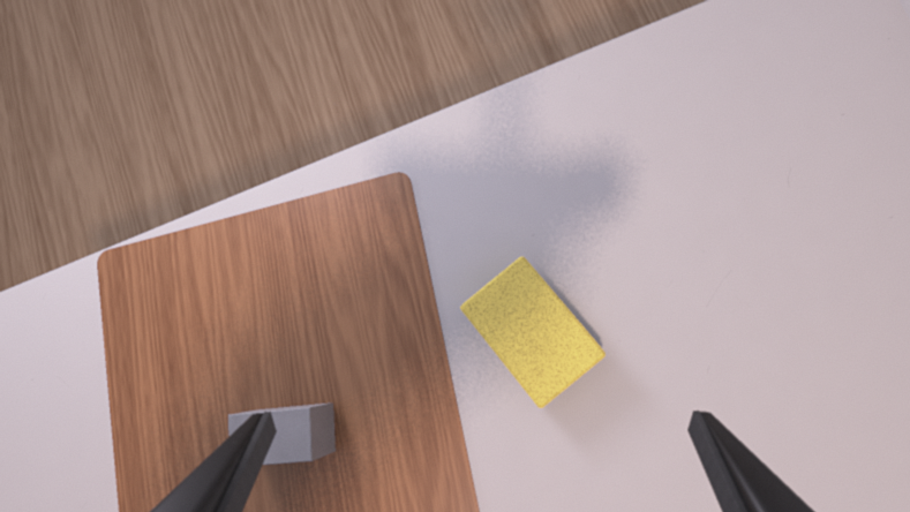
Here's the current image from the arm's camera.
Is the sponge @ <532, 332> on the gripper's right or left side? right
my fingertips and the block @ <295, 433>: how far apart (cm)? approximately 29 cm
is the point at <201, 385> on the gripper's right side no
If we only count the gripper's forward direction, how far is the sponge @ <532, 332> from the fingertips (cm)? approximately 21 cm
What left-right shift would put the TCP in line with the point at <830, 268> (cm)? 25 cm right
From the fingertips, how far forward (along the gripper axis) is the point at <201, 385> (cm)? approximately 23 cm
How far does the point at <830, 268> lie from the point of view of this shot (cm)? approximately 37 cm
